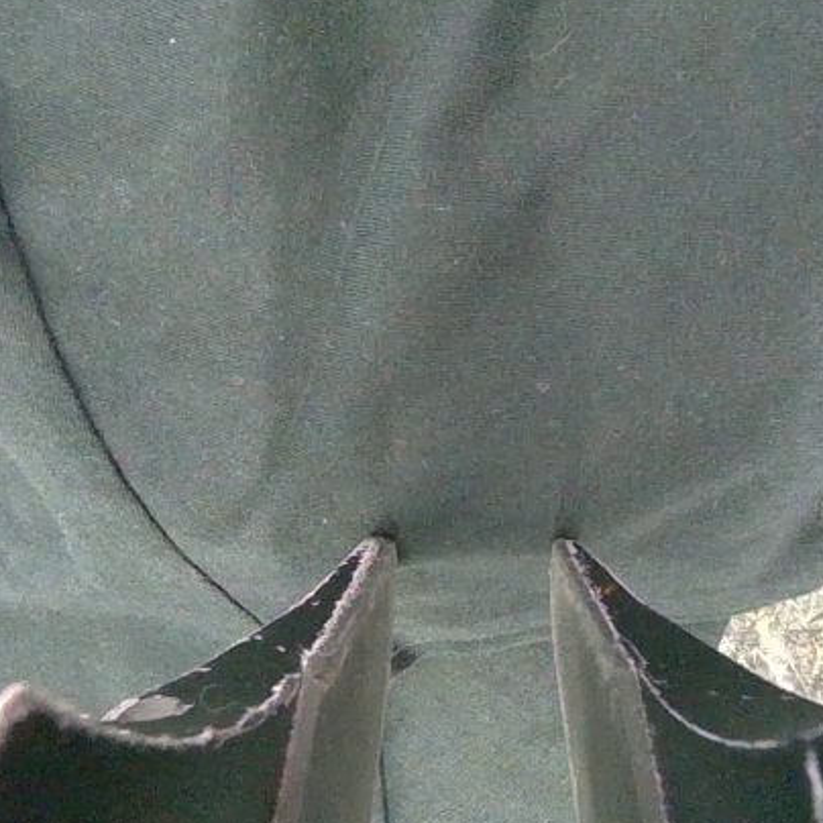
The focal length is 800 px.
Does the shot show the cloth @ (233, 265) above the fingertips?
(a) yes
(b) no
a
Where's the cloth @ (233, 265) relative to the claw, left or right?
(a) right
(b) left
b
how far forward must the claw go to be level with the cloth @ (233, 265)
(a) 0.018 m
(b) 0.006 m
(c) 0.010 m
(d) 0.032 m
d
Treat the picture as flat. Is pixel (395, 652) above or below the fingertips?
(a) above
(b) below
b
